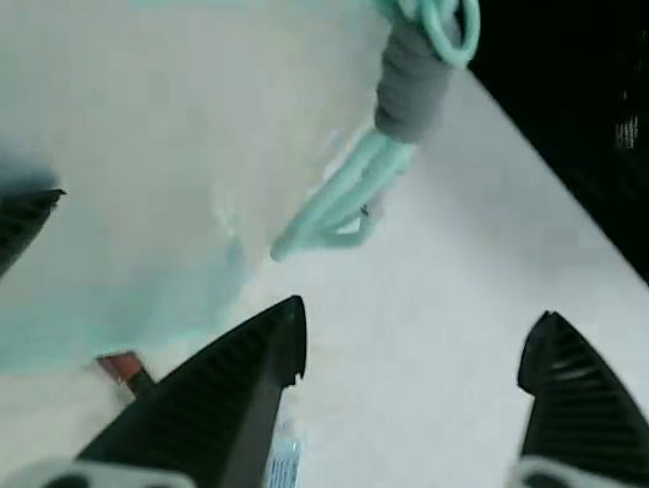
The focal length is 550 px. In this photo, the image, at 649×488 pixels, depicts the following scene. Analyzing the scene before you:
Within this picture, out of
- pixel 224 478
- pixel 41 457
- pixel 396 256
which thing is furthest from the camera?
pixel 396 256

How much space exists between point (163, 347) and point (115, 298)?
0.03 meters

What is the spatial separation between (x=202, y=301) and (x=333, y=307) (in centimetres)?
7.2

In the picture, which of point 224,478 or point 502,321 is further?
point 502,321

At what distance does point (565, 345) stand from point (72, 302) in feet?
0.75

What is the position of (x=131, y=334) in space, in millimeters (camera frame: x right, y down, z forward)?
(-94, 44, 273)

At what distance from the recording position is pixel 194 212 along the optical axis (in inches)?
11.74

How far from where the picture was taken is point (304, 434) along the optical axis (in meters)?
0.28

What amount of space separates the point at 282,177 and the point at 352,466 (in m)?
0.16

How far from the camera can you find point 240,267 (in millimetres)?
300

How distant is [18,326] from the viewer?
0.837ft

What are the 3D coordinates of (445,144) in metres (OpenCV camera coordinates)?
(0.082, -0.068, 0.373)

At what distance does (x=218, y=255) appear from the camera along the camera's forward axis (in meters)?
0.30

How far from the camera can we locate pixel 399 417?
0.31 metres

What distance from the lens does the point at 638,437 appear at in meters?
0.09

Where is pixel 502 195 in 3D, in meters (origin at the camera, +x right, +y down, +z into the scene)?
(0.123, -0.033, 0.378)

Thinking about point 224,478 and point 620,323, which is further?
point 620,323

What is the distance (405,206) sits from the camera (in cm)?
34.8

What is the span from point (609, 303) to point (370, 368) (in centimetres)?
19.0

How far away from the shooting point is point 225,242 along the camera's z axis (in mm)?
302

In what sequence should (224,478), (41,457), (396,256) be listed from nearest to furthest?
(224,478) → (41,457) → (396,256)

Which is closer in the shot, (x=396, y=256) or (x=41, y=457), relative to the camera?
(x=41, y=457)

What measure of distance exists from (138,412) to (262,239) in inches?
8.60
